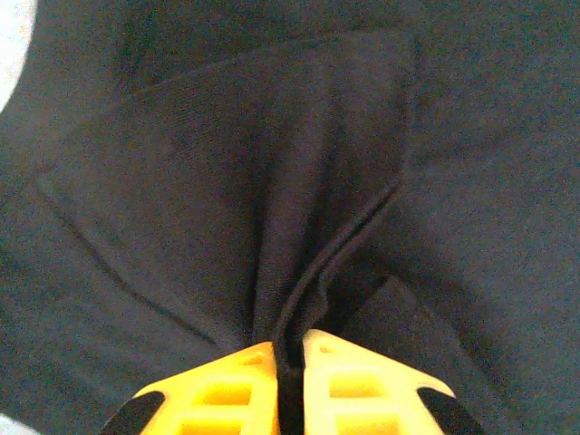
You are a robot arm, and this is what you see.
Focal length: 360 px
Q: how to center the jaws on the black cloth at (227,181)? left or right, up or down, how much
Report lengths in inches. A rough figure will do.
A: 1 in to the left and 1 in up
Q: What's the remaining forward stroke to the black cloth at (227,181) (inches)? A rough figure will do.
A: Roughly 2 in
